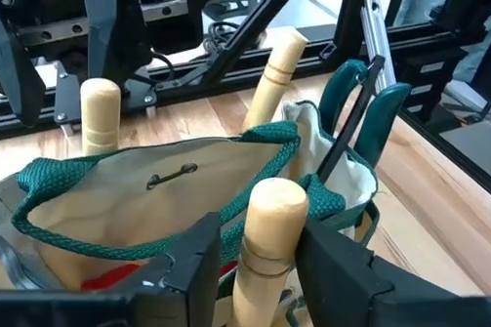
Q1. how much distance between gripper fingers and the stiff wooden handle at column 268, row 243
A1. 1.9 cm

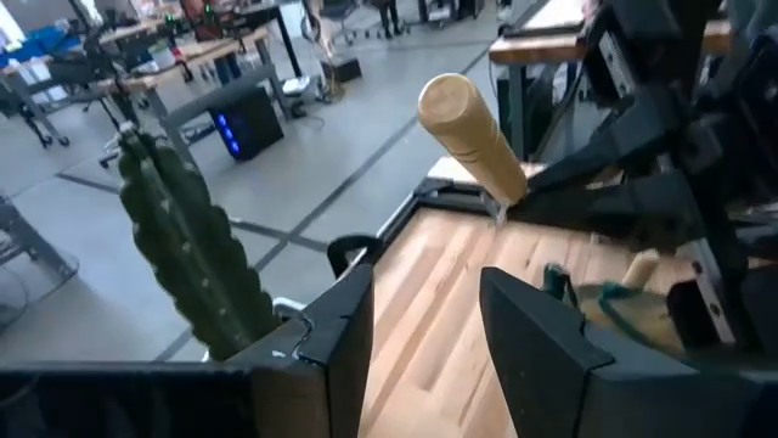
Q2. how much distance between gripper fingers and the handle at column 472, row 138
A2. 4.7 cm

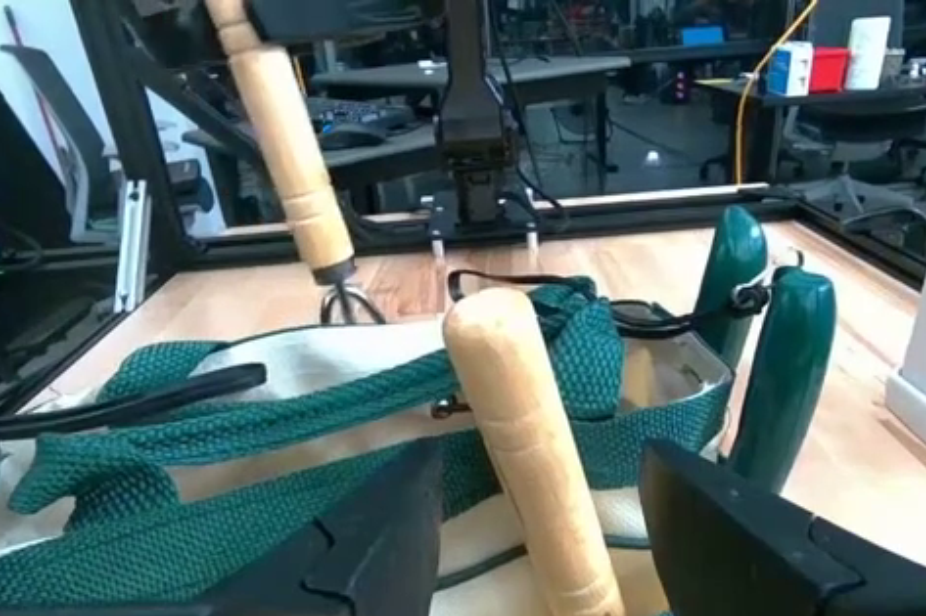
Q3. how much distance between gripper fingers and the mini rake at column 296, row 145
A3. 12.9 cm

